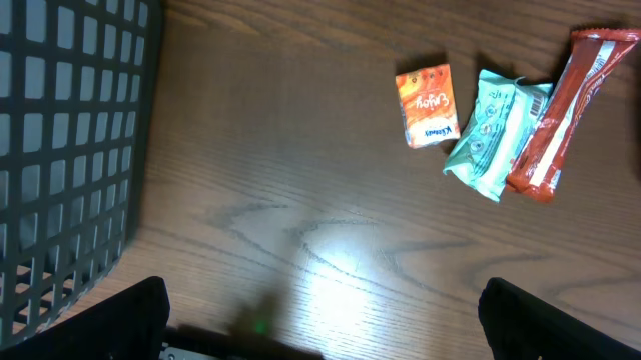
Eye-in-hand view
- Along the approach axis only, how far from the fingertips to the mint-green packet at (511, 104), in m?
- ~0.233 meters
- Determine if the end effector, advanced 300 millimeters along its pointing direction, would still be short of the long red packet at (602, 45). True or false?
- False
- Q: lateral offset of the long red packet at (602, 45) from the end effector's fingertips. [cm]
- 25.8 centimeters right
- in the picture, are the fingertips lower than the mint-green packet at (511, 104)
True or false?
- True
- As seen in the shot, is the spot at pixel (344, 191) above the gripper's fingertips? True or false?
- True
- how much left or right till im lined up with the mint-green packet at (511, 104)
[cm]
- 17.7 centimeters right
